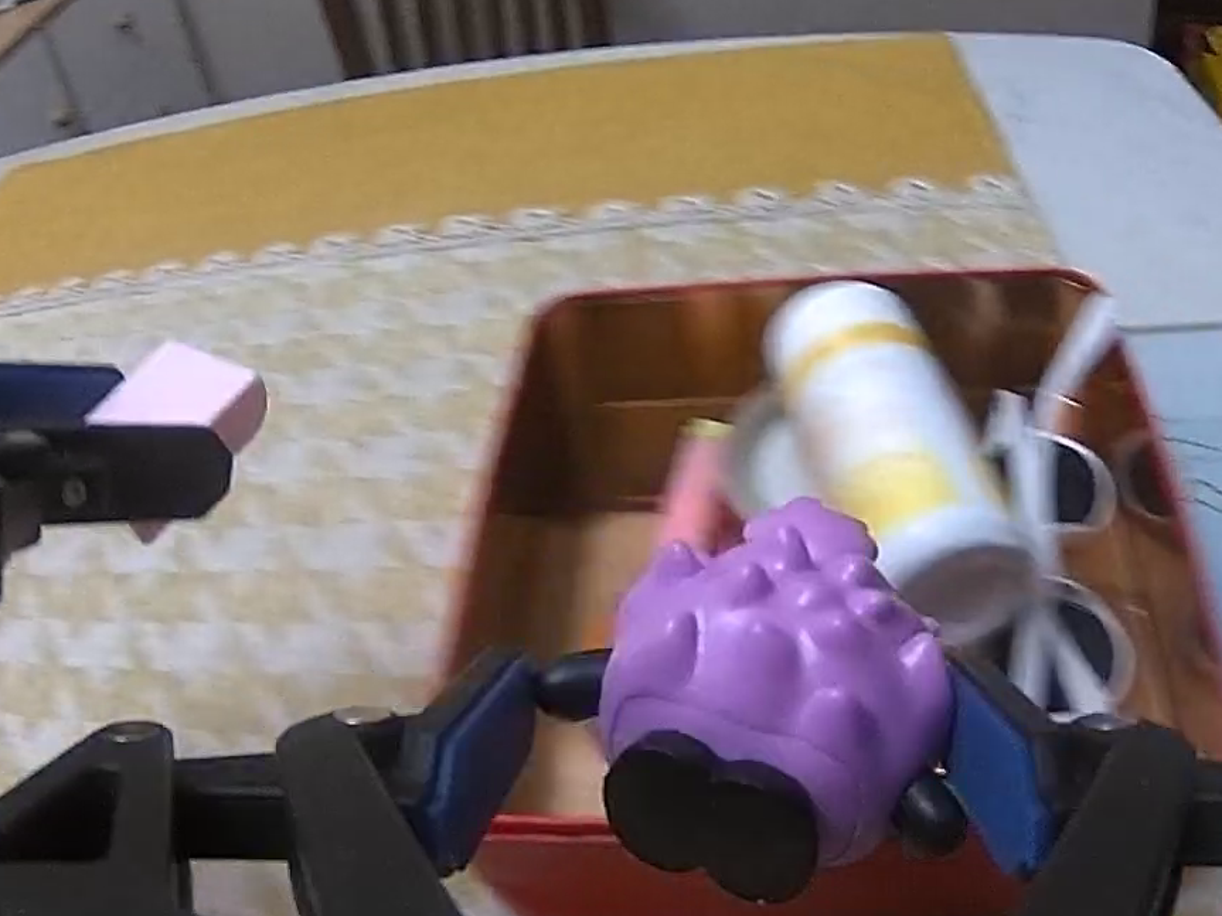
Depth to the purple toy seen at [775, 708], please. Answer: 4.8 inches
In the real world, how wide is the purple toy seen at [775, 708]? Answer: 1.8 inches
